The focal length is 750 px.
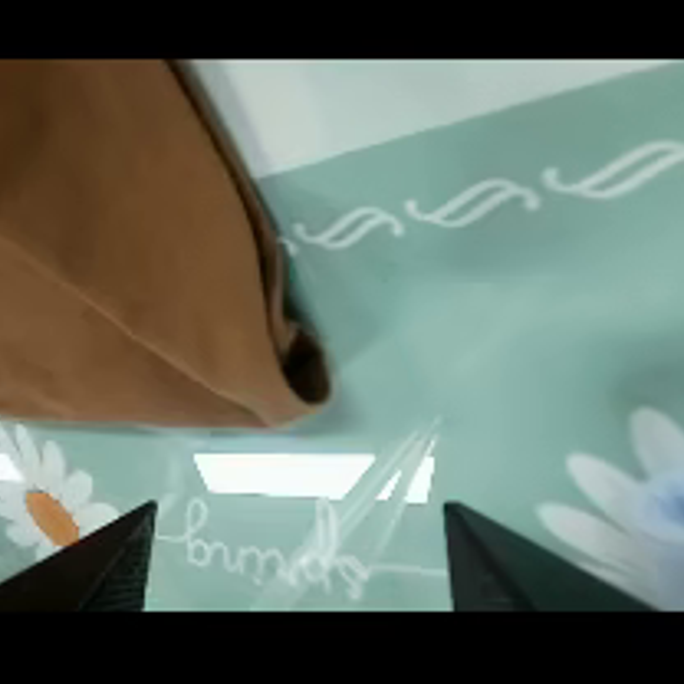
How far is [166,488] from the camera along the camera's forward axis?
13.08 inches

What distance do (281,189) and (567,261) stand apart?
84 millimetres

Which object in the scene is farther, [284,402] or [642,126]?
[284,402]

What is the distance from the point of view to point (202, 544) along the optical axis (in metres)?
0.340

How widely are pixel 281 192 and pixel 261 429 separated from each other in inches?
3.43

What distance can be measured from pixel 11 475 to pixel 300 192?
27.0 centimetres

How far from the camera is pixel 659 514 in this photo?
0.214m

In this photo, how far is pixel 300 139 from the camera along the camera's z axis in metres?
0.215

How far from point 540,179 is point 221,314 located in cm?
10.5

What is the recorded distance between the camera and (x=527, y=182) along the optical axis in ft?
0.617

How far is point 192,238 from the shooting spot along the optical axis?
231mm

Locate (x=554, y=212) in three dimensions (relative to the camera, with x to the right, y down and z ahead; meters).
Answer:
(0.051, -0.031, 0.188)

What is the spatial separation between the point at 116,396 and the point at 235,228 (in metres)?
0.100

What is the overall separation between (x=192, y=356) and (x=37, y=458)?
0.596 ft

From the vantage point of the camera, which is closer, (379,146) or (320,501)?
(379,146)

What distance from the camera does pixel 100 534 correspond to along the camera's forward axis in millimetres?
164

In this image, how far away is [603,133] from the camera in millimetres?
175

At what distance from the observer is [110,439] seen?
13.21 inches

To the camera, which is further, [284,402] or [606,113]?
[284,402]

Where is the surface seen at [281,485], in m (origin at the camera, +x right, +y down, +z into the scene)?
(-0.024, 0.056, 0.291)

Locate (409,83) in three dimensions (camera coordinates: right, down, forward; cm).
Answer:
(1.7, -6.4, 19.2)
